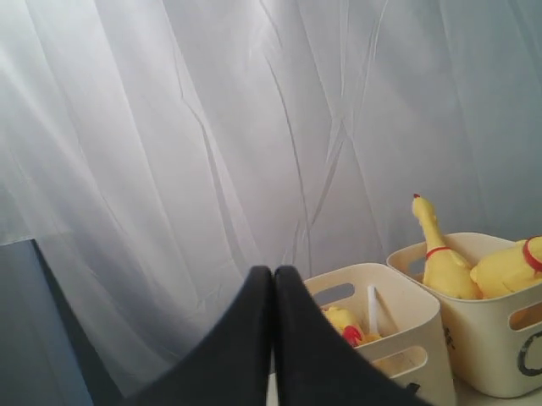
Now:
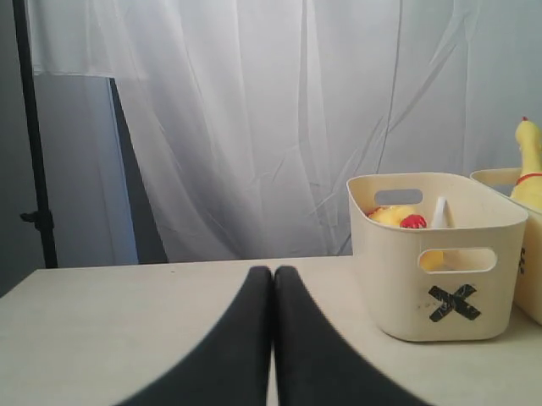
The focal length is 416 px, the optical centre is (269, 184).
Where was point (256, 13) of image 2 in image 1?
[166, 155]
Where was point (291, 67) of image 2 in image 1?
[210, 193]
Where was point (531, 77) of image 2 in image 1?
[412, 157]
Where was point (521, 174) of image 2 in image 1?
[427, 249]
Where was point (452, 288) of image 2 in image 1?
hidden
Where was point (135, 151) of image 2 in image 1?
[69, 305]
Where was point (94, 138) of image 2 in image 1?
[23, 302]
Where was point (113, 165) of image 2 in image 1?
[48, 324]
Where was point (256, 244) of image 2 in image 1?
hidden
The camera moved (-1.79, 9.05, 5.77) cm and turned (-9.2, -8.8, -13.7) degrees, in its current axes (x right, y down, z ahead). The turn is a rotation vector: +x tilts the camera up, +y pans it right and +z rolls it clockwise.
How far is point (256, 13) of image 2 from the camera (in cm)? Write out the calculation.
Same point in image 1: (166, 155)
Lens distortion: small
Corrected for the turn = (166, 155) rotated by (9.2, 8.8, 13.7) degrees = (247, 72)
Shift in y = 72 - 13 = 59 px
Pixels from centre = 72 - 184 = -112 px
Depth = (focal length * move down - pixels from centre * move ahead) / shift = (416 * 9.05 - (-112) * 5.77) / 59 = (3764.8 - (-646.24)) / 59 = 4411.04 / 59 = 74.8 cm
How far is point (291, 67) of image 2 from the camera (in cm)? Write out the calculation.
Same point in image 1: (210, 193)
Lens distortion: small
Corrected for the turn = (210, 193) rotated by (9.2, 8.8, 13.7) degrees = (281, 120)
Shift in y = 120 - 67 = 53 px
Pixels from centre = 120 - 184 = -64 px
Depth = (focal length * move down - pixels from centre * move ahead) / shift = (416 * 9.05 - (-64) * 5.77) / 53 = (3764.8 - (-369.28)) / 53 = 4134.08 / 53 = 78.0 cm
